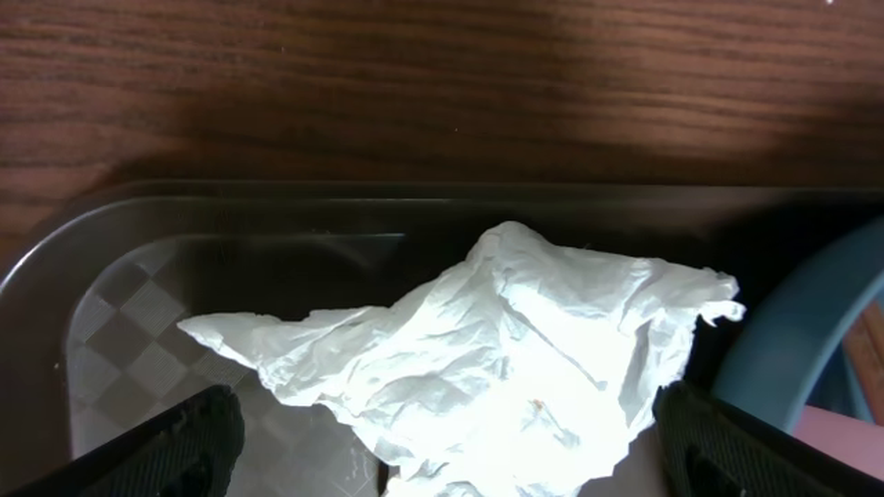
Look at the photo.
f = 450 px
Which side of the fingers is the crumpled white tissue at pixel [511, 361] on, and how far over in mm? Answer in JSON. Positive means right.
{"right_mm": 19}
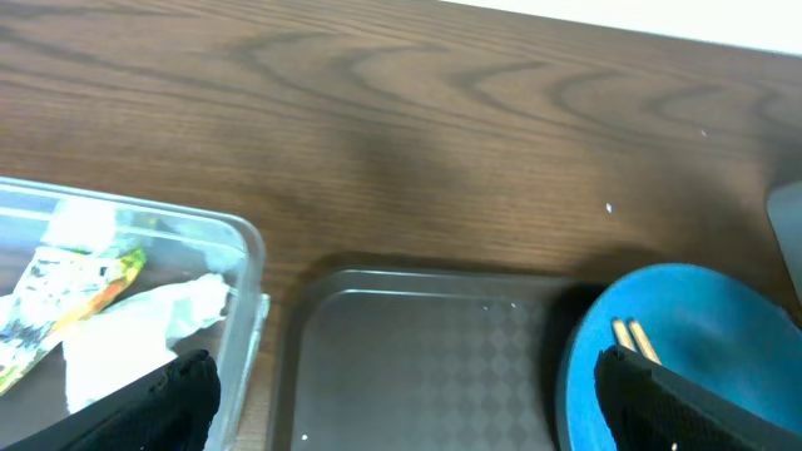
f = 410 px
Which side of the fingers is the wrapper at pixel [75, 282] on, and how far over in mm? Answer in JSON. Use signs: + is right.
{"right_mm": -178}
